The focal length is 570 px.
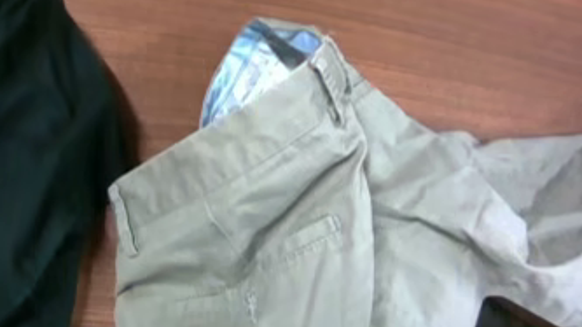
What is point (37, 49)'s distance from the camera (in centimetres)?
34.2

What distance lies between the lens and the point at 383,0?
0.559m

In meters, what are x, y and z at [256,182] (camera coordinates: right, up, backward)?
(-0.022, -0.011, -0.344)

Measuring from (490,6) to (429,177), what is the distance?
0.855 ft

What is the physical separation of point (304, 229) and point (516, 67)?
0.348m

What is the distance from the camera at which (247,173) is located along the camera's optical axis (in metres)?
0.342

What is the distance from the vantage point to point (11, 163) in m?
0.327

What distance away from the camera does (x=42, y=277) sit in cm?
32.7

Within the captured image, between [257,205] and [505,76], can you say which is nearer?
[257,205]

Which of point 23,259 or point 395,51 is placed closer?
point 23,259

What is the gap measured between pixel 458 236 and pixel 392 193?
55 millimetres

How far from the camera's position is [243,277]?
370 millimetres

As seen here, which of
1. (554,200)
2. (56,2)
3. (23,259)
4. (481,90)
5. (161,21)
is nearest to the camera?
(23,259)

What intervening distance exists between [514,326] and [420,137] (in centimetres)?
38.0

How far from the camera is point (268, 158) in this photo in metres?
0.342

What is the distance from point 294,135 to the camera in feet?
1.122

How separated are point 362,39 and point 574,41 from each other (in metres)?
0.250

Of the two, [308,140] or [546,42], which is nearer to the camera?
[308,140]

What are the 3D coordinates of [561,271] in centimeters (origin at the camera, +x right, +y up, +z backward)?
(18.4, -7.3, -42.8)

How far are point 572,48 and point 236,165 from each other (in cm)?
45.3

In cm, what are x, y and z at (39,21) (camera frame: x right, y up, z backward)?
(-16.3, 9.2, -34.4)

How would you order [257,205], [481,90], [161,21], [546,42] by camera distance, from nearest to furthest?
1. [257,205]
2. [161,21]
3. [481,90]
4. [546,42]

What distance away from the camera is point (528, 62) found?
0.606 m
